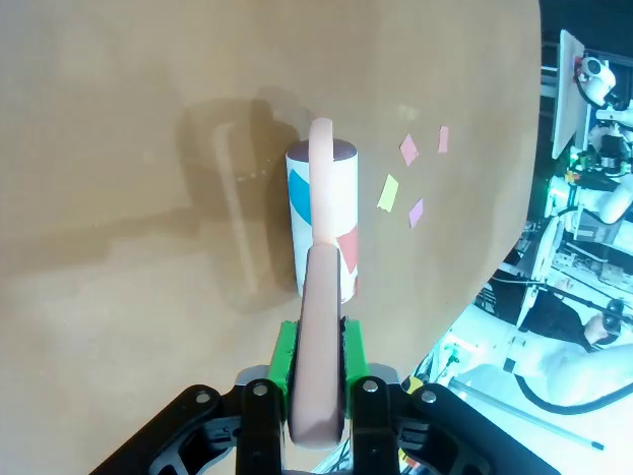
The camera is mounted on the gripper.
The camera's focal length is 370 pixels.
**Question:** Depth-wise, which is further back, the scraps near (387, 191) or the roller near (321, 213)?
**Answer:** It would be the scraps.

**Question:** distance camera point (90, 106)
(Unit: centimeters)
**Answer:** Roughly 13.5 cm.

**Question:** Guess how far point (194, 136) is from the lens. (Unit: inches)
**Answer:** About 7.0 in from the camera.

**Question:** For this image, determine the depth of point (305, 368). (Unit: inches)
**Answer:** Estimated at 4.8 in.

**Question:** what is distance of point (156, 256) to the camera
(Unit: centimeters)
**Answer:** Looks like 18.1 cm.

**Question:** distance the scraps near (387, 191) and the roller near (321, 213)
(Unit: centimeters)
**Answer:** Best guess: 15.6 cm.

